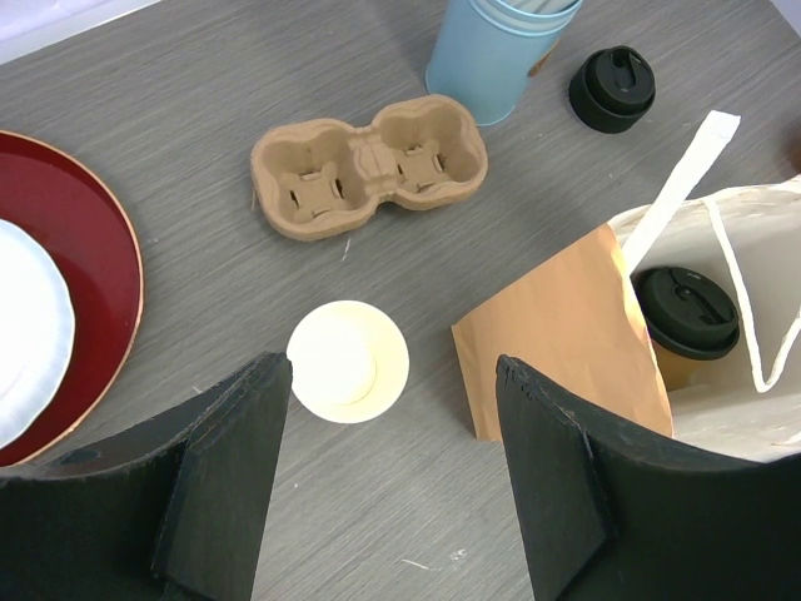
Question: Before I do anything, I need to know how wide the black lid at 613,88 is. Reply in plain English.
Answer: Just about 9.1 centimeters.

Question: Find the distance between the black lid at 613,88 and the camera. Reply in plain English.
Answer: That's 52.3 centimeters.

